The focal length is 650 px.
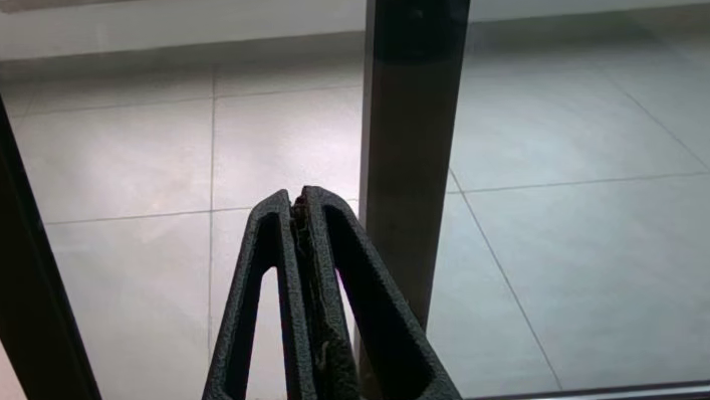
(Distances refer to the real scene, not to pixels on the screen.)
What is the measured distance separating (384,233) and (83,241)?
1.083 ft

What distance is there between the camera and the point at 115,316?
748 mm

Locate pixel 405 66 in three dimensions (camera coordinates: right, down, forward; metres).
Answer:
(0.040, -0.118, 0.597)

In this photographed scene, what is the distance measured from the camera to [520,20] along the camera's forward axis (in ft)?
1.942

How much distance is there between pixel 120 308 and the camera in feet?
2.438

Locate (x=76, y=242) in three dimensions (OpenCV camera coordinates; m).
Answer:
(-0.309, 0.047, 0.674)

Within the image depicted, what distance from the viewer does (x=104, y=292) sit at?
72.4 cm

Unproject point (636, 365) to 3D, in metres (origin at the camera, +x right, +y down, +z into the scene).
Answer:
(0.361, 0.219, 0.913)

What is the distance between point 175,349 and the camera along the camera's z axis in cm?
79.8

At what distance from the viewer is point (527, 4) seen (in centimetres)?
58.2

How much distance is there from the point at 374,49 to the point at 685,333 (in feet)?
1.887

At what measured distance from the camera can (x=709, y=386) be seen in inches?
37.04

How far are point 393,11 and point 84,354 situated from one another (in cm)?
52.9

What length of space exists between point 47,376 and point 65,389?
1.21 inches

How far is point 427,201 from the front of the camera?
68.6cm

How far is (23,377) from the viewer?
0.733m

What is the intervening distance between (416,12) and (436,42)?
35mm

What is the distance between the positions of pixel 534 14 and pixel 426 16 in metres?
0.092
